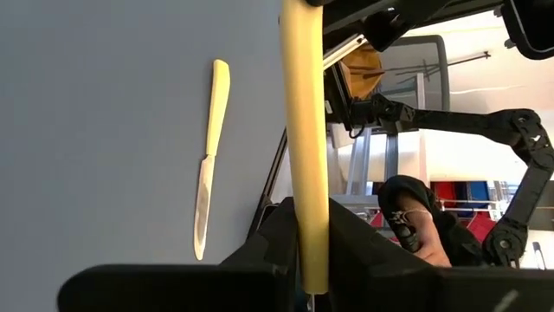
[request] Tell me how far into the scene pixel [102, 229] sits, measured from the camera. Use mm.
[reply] 205 mm.
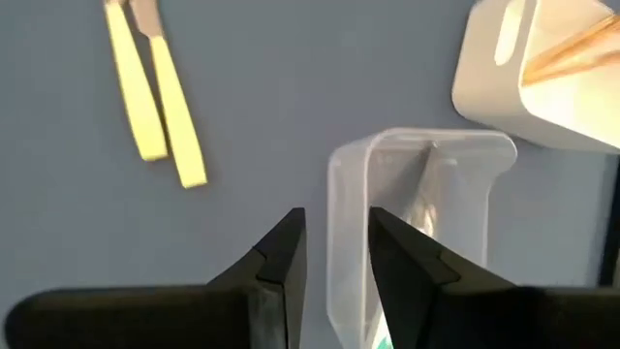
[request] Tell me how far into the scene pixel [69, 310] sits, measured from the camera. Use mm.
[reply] 36 mm.
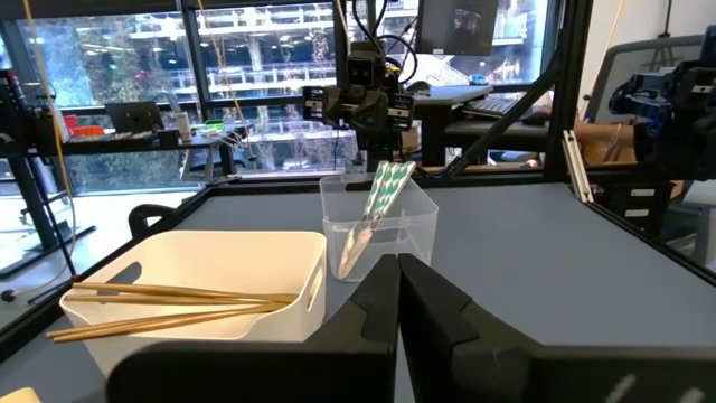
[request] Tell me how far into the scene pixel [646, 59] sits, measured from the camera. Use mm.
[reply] 1339 mm.
